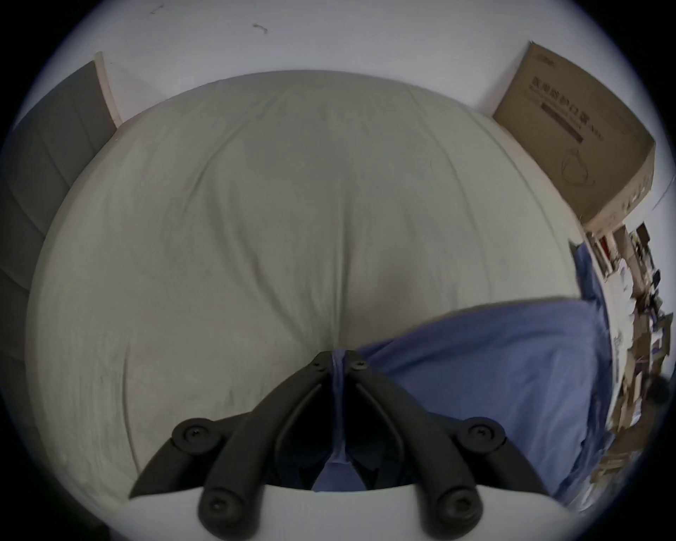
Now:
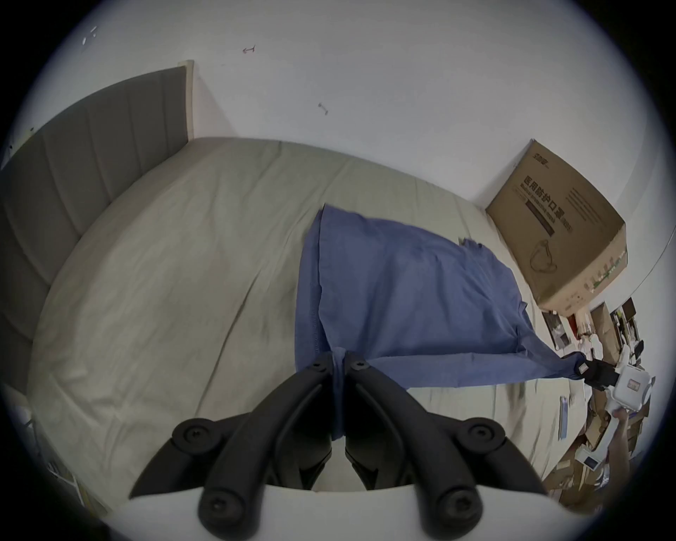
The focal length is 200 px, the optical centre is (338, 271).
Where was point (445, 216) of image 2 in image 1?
[456, 116]
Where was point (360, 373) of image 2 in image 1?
on the gripper
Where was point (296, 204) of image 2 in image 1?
[226, 123]
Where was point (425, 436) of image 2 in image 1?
on the gripper
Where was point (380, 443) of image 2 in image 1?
on the gripper
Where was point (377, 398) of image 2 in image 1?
on the gripper
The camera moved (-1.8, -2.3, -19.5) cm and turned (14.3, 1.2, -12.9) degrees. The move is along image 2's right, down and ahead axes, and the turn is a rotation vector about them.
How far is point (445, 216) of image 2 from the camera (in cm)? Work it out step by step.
Match in image 1: (456, 116)
Lens distortion: too large to triangulate
Estimated depth ≈ 61.4 cm
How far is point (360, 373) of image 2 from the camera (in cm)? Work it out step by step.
Match in image 1: it moves with the camera, so can't triangulate
Estimated depth ≈ 7.9 cm
